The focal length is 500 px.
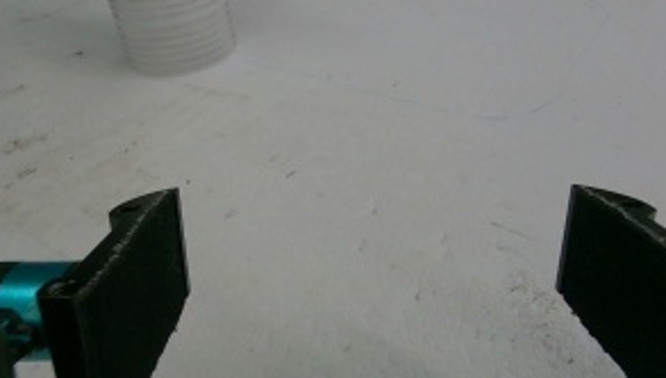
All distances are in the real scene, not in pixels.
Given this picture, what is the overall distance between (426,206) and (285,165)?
6.4cm

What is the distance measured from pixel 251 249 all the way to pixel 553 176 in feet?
0.393

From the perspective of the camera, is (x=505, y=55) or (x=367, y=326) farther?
(x=505, y=55)

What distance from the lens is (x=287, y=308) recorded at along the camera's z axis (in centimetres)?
15.6

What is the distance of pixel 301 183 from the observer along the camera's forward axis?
0.670ft

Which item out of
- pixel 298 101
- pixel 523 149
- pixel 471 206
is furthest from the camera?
pixel 298 101

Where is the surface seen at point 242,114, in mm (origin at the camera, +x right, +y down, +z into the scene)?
(-46, -38, 251)

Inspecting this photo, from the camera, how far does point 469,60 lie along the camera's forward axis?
0.277 m

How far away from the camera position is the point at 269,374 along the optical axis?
138 mm

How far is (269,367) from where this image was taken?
5.51 inches

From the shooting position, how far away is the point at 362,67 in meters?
0.282

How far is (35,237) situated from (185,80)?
0.131 m

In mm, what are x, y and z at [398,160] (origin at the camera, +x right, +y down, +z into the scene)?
(28, -12, 211)

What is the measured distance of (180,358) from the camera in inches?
5.69

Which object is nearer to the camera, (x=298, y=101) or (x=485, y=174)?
(x=485, y=174)

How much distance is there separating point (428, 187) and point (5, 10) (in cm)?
44.0

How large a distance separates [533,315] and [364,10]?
0.265 m

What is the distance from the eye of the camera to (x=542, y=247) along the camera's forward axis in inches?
6.57

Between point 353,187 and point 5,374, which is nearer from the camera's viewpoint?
point 5,374

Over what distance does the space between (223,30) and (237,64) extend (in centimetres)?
2.5

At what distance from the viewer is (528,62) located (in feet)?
0.884

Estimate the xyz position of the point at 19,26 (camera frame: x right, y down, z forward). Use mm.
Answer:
(-256, -133, 394)

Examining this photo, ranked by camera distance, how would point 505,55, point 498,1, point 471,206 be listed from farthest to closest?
point 498,1 → point 505,55 → point 471,206
